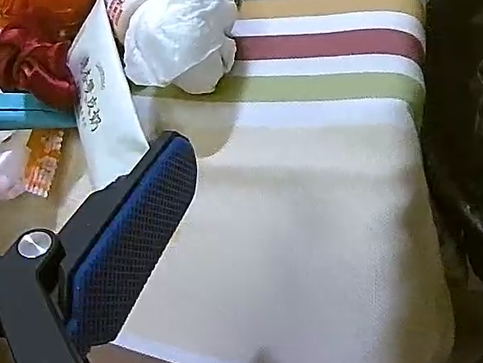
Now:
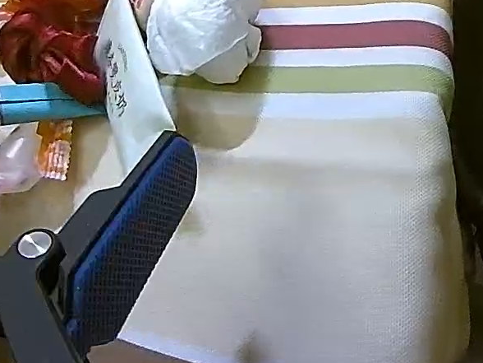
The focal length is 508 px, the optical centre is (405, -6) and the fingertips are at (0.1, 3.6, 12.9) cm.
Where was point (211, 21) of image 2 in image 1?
[185, 34]
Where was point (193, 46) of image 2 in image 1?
[168, 58]
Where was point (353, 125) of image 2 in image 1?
[324, 133]
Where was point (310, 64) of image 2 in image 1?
[283, 73]
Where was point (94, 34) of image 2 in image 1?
[67, 48]
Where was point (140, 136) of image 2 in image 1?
[112, 152]
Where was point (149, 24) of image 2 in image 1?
[127, 37]
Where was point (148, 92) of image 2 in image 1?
[121, 109]
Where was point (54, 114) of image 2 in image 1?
[34, 124]
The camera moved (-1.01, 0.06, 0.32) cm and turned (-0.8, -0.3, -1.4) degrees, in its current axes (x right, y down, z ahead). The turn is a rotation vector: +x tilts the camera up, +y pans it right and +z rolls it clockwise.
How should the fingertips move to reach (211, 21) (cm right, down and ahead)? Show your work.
In image 1: (185, 34)
Lens distortion: too large to triangulate
Depth ≈ 15.6 cm
Right of the camera ≈ -6.3 cm
Down from the camera ≈ 0.9 cm
From the fingertips = (right, down, depth) - fingertips = (-6.3, 0.9, 15.6) - (0.1, 3.6, 12.9) = (-6.4, -2.7, 2.7) cm
Between the fingers? no
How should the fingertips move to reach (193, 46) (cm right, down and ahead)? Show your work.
In image 1: (168, 58)
Lens distortion: too large to triangulate
Depth ≈ 15.3 cm
Right of the camera ≈ -6.8 cm
Down from the camera ≈ 1.7 cm
From the fingertips = (right, down, depth) - fingertips = (-6.8, 1.7, 15.3) - (0.1, 3.6, 12.9) = (-6.9, -1.9, 2.4) cm
Between the fingers? no
